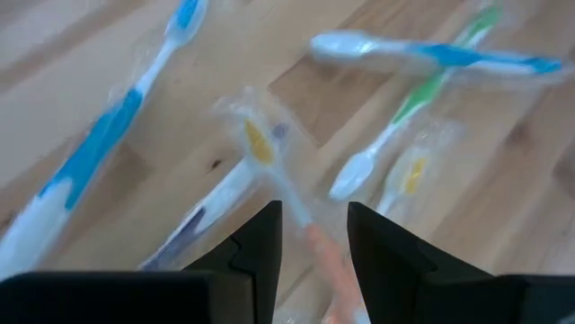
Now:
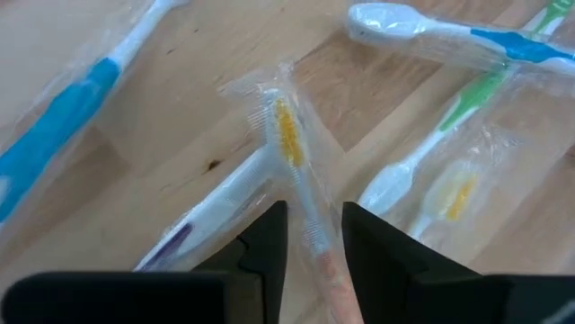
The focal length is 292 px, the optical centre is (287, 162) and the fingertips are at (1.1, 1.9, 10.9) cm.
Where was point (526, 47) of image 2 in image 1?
[455, 55]
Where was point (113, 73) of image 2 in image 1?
[137, 100]
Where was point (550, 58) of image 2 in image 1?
[476, 61]
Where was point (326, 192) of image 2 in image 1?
[307, 181]
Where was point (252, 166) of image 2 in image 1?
[245, 164]
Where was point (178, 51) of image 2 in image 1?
[183, 81]
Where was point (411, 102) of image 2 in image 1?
[370, 104]
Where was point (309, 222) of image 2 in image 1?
[293, 206]
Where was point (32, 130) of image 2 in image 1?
[86, 142]
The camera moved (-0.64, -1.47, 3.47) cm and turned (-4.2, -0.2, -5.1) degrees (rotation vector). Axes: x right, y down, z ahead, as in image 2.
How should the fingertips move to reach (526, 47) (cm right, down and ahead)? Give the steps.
In image 1: (455, 55)
Lens distortion: small
Without the rotation = (455, 55) rotated by (4.2, 0.2, 5.1) degrees = (471, 46)
Shift in x = 471 - 526 = -55 px
Pixels from centre = 471 - 287 = 184 px
Depth = (focal length × move right - pixels from centre × move ahead) / shift = (292 × (-0.64) - 184 × 3.47) / (-55) = (-186.88 - 638.48) / (-55) = -825.36 / (-55) = 15.0 cm
Right of the camera ≈ 12.4 cm
Down from the camera ≈ -6.0 cm
From the fingertips = (right, down, depth) - fingertips = (12.4, -6.0, 15.0) - (1.1, 1.9, 10.9) = (11.3, -7.9, 4.1) cm
Between the fingers? no
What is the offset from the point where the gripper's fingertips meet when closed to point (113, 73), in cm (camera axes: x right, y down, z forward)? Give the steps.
In image 1: (137, 100)
Lens distortion: small
Without the rotation = (137, 100) rotated by (4.2, 0.2, 5.1) degrees = (142, 64)
Shift in x = 142 - 113 = 29 px
Pixels from centre = 142 - 287 = -145 px
Depth = (focal length × move right - pixels from centre × move ahead) / shift = (292 × (-0.64) - (-145) × 3.47) / 29 = (-186.88 - (-503.15)) / 29 = 316.27 / 29 = 10.9 cm
Right of the camera = (x - centre x) × depth / focal length = (113 - 287) × 10.9 / 292 = -6.5 cm
Down from the camera = (y - centre y) × depth / focal length = (73 - 162) × 10.9 / 292 = -3.3 cm
From the fingertips = (right, down, depth) - fingertips = (-6.5, -3.3, 10.9) - (1.1, 1.9, 10.9) = (-7.6, -5.2, 0.0) cm
Between the fingers? no
